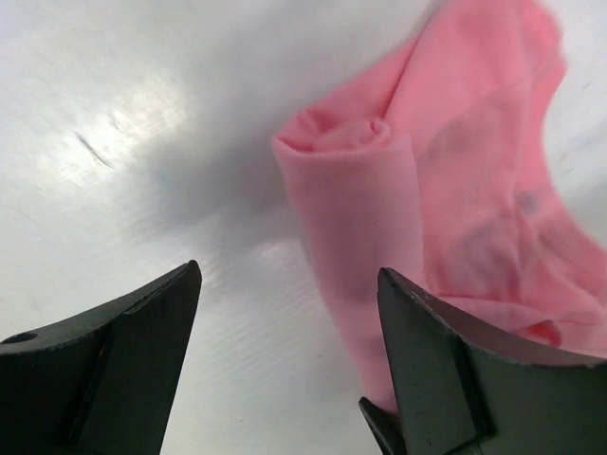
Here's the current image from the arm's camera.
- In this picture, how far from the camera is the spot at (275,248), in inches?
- 8.0 inches.
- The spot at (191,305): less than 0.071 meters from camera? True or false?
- False.
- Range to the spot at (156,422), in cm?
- 10.9 centimeters.
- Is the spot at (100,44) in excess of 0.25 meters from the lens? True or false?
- False.
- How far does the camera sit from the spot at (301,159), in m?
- 0.167 meters.
